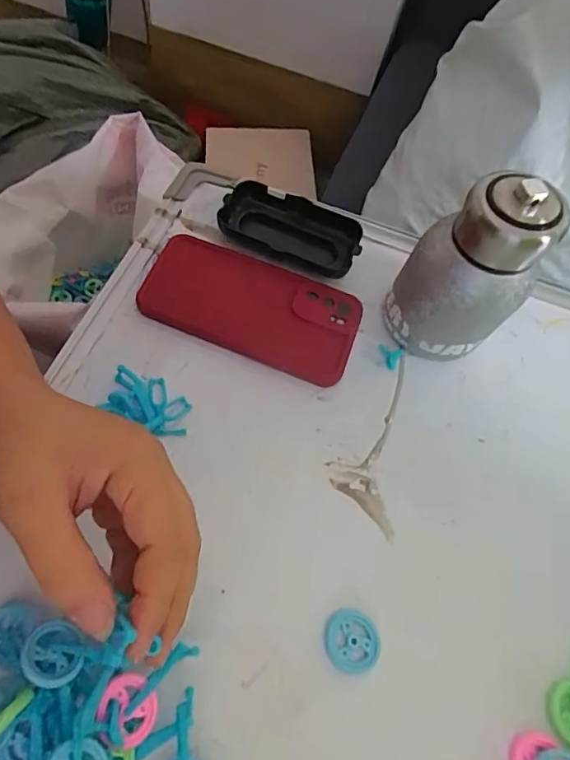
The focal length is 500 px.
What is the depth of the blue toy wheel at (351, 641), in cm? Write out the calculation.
Edge pixels: (351, 608), (351, 675)
Real span across the view ≈ 3.7 cm
Span in pixels = 675 − 608 = 67 px
Distance = focal length × real span ÷ span in pixels = 500 × 3.7 ÷ 67 = 27.6 cm
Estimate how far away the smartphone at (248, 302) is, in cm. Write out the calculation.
Edge pixels: (150, 269), (352, 349)
Real span across the view ≈ 16.4 cm
Span in pixels = √((352 − 150)² + (349 − 269)²) = 217 px
Distance = focal length × real span ÷ span in pixels = 500 × 16.4 ÷ 217 = 37.8 cm
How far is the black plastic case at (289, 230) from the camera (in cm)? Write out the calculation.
Edge pixels: (223, 200), (359, 254)
Real span across the view ≈ 11.7 cm
Span in pixels = √((359 − 223)² + (254 − 200)²) = 146 px
Distance = focal length × real span ÷ span in pixels = 500 × 11.7 ÷ 146 = 40.1 cm
